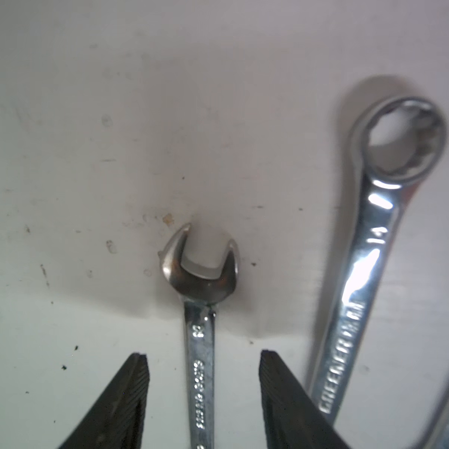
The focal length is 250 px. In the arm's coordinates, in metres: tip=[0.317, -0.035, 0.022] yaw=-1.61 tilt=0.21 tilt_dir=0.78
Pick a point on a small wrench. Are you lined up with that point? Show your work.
Small wrench: at (200, 289)
Going straight down, the gripper lands at: (211, 337)
Error right in the image ≈ -0.003 m
Error up in the image ≈ 0.026 m
Image right, in the arm's axes = (cos(yaw), sin(yaw)) = (cos(-1.61), sin(-1.61)) = (-0.039, -0.999)
Image up, in the arm's axes = (-sin(yaw), cos(yaw)) = (0.999, -0.039)
Move = error right × image right + error up × image up = -0.003 × (-0.039, -0.999) + 0.026 × (0.999, -0.039) = (0.026, 0.002) m
New position = tip + move = (0.317, -0.035) + (0.026, 0.002) = (0.343, -0.033) m
Length of the move = √(0.026² + 0.002²) = 0.026 m
Lined up (within 0.02 m)? 0.026 ≥ 0.02, so no
